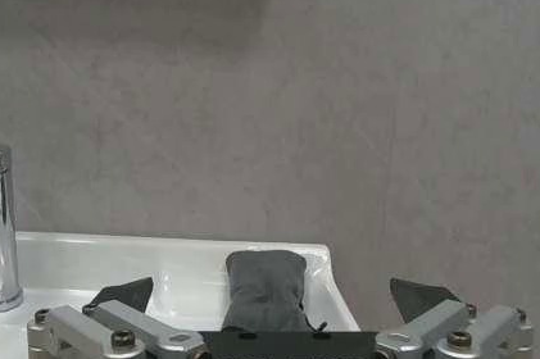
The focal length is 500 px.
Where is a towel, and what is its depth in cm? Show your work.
Location: (266, 289)
Opposite edges: (228, 291), (304, 291)
Size in the image = 304 − 228 = 76 px
Actual size ≈ 8.5 cm
Distance from the camera = focal length × actual size ÷ size in the image = 500 × 8.5 ÷ 76 = 55.9 cm
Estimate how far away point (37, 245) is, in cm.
62.1
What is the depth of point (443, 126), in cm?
65.4
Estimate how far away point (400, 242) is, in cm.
68.5
